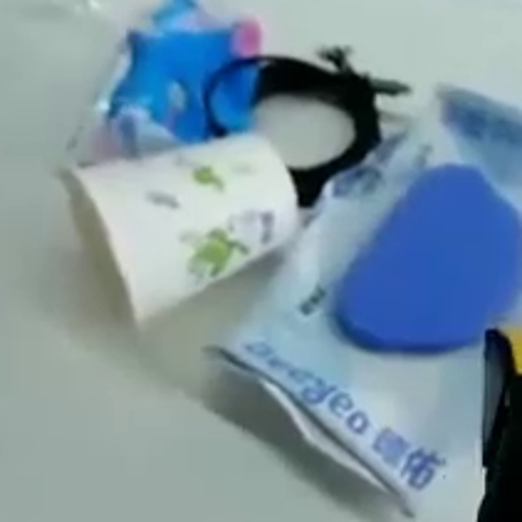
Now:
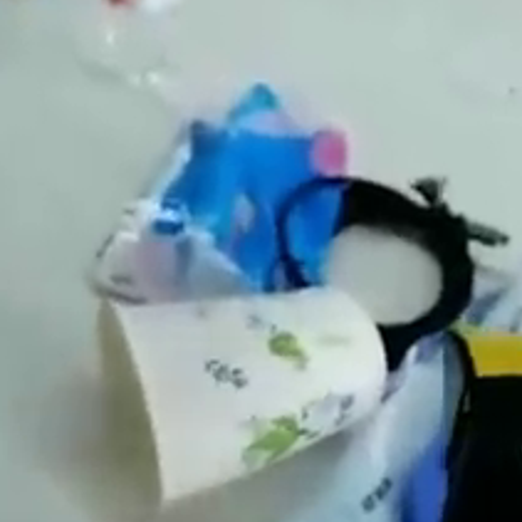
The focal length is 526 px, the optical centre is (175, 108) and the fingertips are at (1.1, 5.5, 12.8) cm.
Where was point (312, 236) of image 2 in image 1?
[235, 105]
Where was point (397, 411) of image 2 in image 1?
[320, 233]
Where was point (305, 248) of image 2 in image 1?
[230, 116]
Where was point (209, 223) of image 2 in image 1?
[144, 104]
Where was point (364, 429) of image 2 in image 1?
[293, 248]
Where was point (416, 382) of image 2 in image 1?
[336, 212]
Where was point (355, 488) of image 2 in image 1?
[292, 296]
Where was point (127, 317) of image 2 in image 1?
[88, 181]
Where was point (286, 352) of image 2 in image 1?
[207, 180]
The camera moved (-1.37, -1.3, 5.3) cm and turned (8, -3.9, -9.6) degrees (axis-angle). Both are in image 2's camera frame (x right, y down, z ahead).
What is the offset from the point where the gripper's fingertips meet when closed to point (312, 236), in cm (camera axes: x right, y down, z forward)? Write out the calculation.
Match in image 1: (235, 105)
Lens distortion: too large to triangulate
Estimated depth ≈ 22.7 cm
Right of the camera ≈ 6.2 cm
Down from the camera ≈ 5.8 cm
Offset = (right, down, depth) - fingertips = (6.2, 5.8, 22.7) - (1.1, 5.5, 12.8) = (5.1, 0.3, 9.9) cm
Would the fingertips close on that exact spot? no
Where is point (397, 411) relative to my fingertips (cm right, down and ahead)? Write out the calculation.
Match in image 1: (320, 233)
Lens distortion: too large to triangulate
Estimated depth ≈ 15.8 cm
Right of the camera ≈ 8.2 cm
Down from the camera ≈ 11.2 cm
Offset = (right, down, depth) - fingertips = (8.2, 11.2, 15.8) - (1.1, 5.5, 12.8) = (7.1, 5.7, 3.0) cm
Would the fingertips close on that exact spot? no
